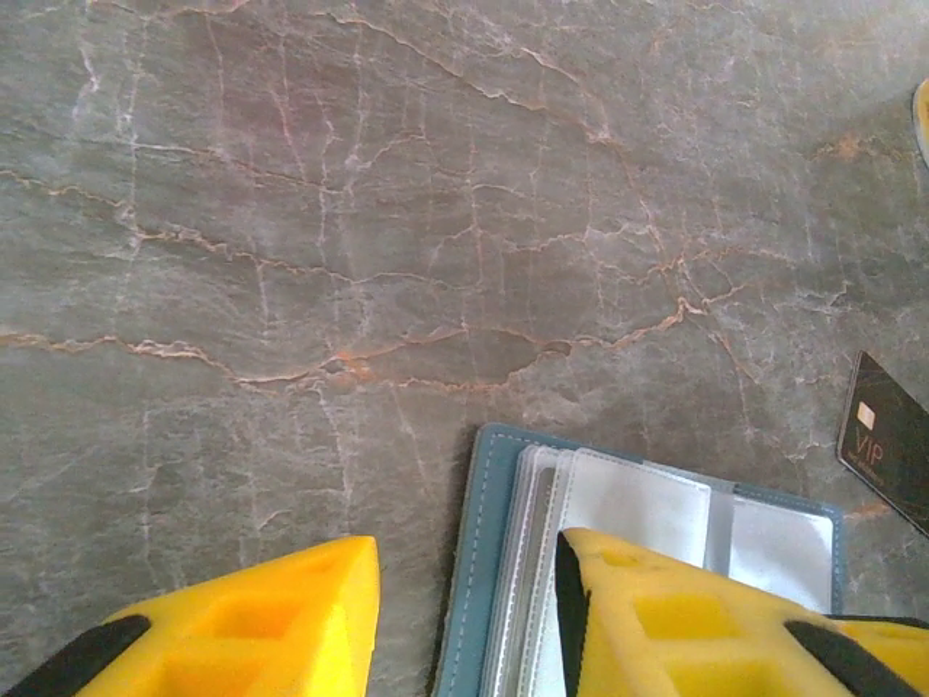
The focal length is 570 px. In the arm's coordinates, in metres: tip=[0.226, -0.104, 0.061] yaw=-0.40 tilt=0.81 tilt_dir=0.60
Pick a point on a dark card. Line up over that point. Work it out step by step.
Dark card: at (887, 445)
Spot straight below the gripper: (360, 531)
Gap right in the image ≈ 0.235 m
Gap up in the image ≈ 0.022 m
Image right, in the arm's axes = (cos(yaw), sin(yaw)) = (cos(-0.40), sin(-0.40)) = (0.921, -0.389)
Image up, in the arm's axes = (-sin(yaw), cos(yaw)) = (0.389, 0.921)
Move = gap right * image right + gap up * image up = 0.235 * (0.921, -0.389) + 0.022 * (0.389, 0.921) = (0.225, -0.071) m
New position = tip + move = (0.226, -0.104) + (0.225, -0.071) = (0.451, -0.175) m
Distance to move = sqrt(0.225^2 + (-0.071)^2) = 0.236 m
Lined up before the move (within 0.02 m)? 0.236 >= 0.02, so no
